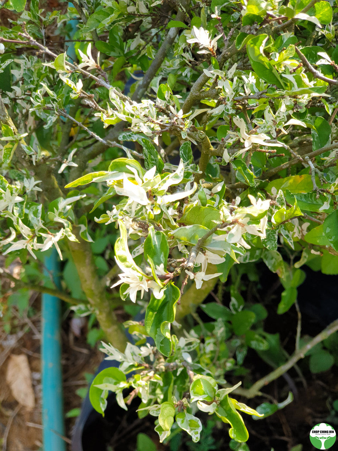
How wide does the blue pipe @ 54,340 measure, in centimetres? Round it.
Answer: 3 centimetres
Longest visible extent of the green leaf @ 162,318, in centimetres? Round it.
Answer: 5 centimetres
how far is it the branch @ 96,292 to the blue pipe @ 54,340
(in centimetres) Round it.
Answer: 32 centimetres
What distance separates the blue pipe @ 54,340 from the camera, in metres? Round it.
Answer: 0.85 metres
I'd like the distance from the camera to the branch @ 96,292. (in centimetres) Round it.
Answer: 58 centimetres
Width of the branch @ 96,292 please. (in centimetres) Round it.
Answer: 2 centimetres
